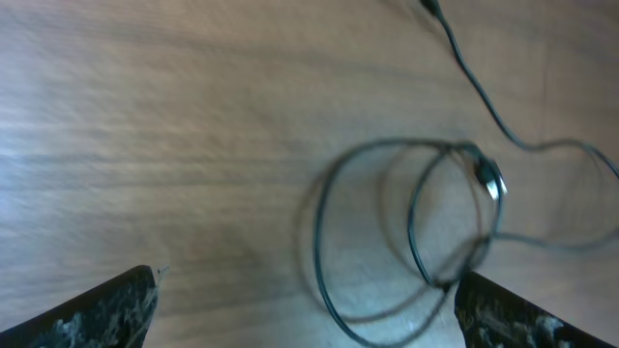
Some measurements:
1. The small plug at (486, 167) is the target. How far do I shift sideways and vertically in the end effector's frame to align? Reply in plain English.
Shift 13.7 centimeters to the right and 2.9 centimeters down.
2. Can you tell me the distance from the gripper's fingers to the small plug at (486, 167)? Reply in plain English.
20.5 centimeters.
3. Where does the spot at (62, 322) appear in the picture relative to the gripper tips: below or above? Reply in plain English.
The spot at (62, 322) appears below the gripper tips in the picture.
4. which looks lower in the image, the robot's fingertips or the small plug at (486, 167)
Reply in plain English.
The robot's fingertips are lower in the image.
